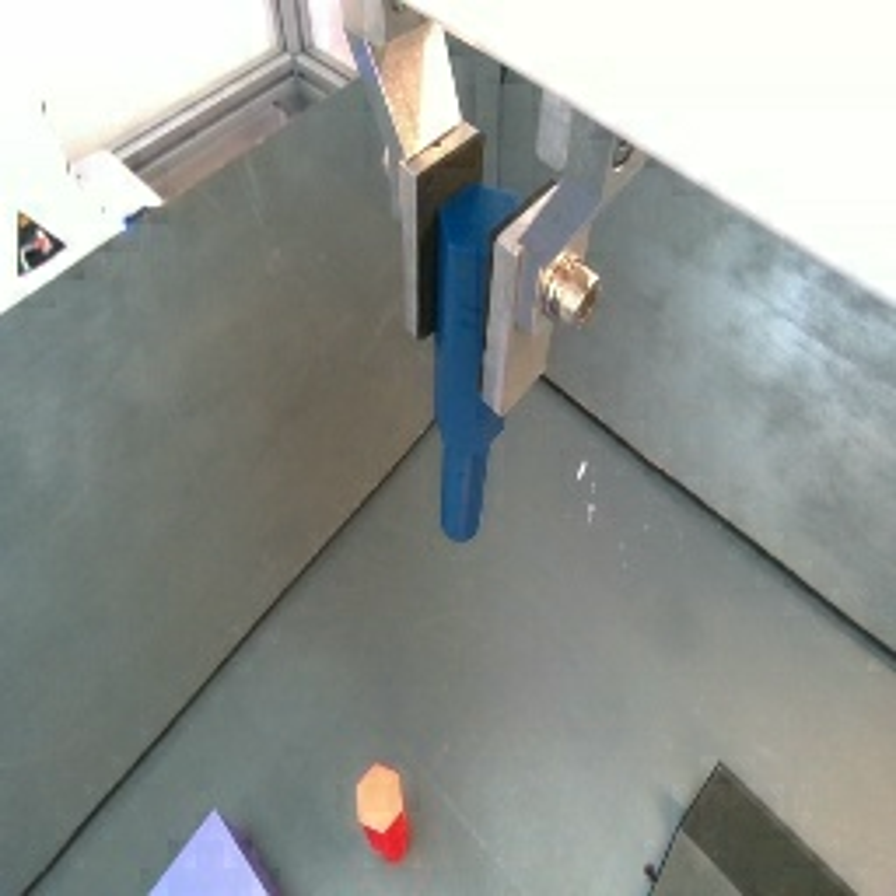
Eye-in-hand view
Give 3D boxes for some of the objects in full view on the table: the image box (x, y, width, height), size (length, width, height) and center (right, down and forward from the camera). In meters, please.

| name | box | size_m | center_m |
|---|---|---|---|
| red hexagonal peg | [357, 763, 53, 98] | [0.021, 0.021, 0.100] | [-0.032, 0.151, 0.287] |

